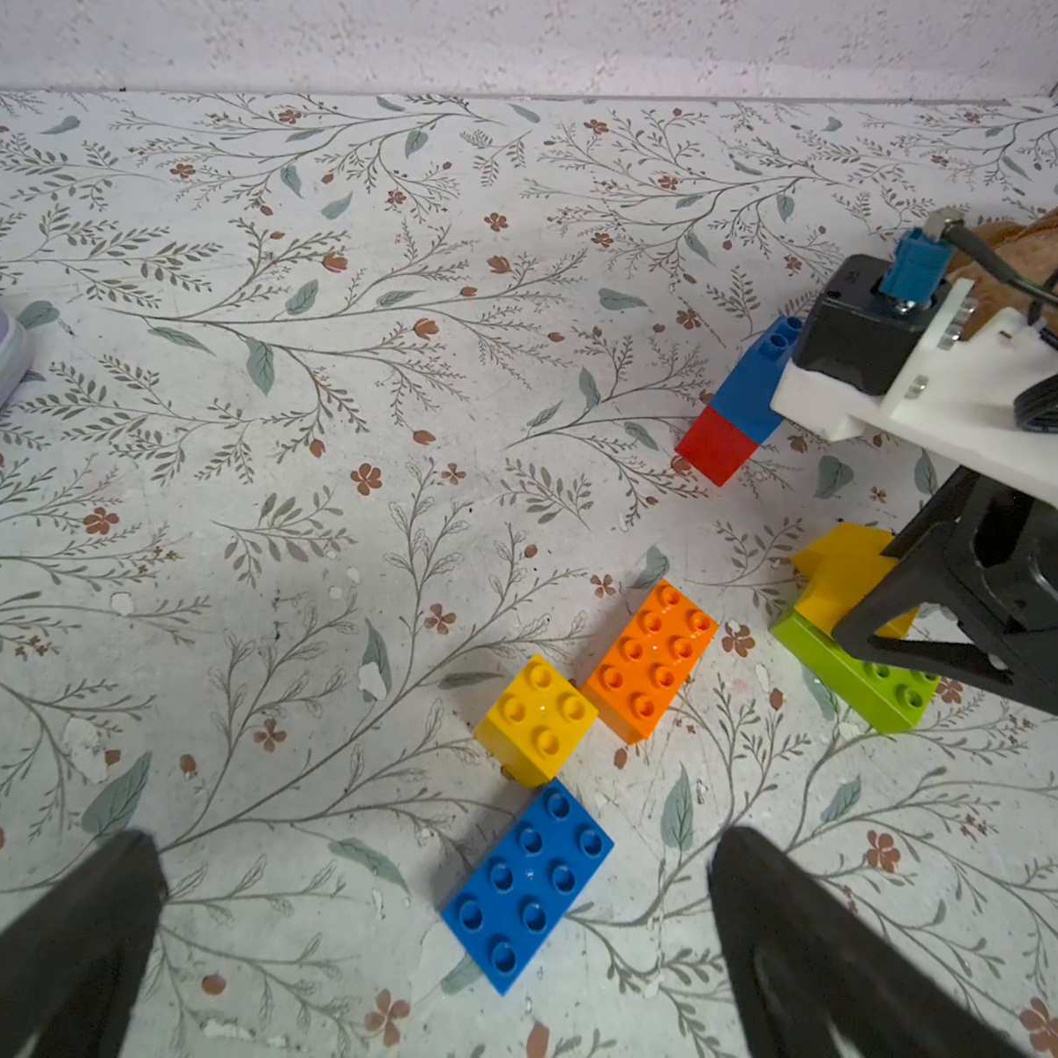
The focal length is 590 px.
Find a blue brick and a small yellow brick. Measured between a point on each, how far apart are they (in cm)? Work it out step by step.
Blue brick: pixel (525, 884), depth: about 21.4 cm
Small yellow brick: pixel (535, 719), depth: about 22.0 cm
Difference across the image: about 5.4 cm
Depth difference = 22.0 - 21.4 = 0.6 cm
Straight-line distance = sqrt(difference across the image^2 + depth difference^2) = sqrt(5.4^2 + 0.6^2) = 5.4 cm
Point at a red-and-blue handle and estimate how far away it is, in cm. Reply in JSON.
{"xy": [741, 413], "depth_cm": 28.7}
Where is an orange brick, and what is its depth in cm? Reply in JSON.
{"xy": [649, 659], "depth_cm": 25.4}
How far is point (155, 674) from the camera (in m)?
0.250
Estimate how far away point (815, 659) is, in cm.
27.1
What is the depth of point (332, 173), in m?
0.403
